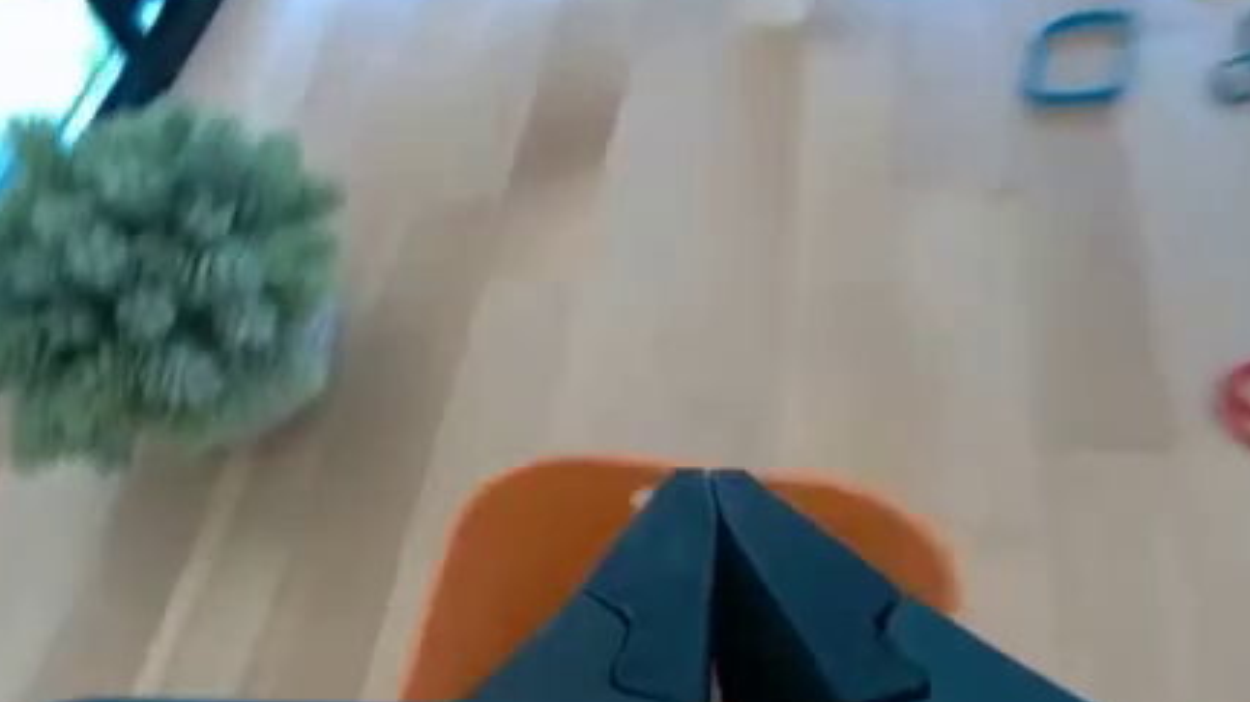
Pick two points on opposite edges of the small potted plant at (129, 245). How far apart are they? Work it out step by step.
Actual span: about 13.1 cm
Endpoints: (129, 108), (129, 459)
Apparent span = 459 - 108 = 351 px
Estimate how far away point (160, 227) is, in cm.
32.5
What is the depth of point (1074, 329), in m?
0.365
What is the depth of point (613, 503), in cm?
29.3
